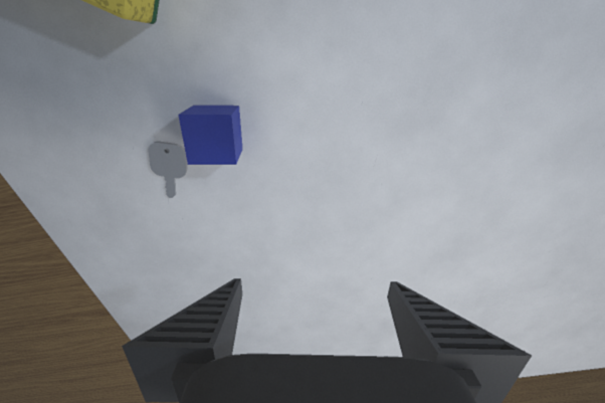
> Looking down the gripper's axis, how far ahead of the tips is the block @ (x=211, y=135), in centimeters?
7.8
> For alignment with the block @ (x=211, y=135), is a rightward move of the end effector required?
No
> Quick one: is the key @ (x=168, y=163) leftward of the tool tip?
Yes
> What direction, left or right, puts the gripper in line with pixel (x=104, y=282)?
left
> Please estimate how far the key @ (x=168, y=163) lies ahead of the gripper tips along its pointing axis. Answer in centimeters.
10.7
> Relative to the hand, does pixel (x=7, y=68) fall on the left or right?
left
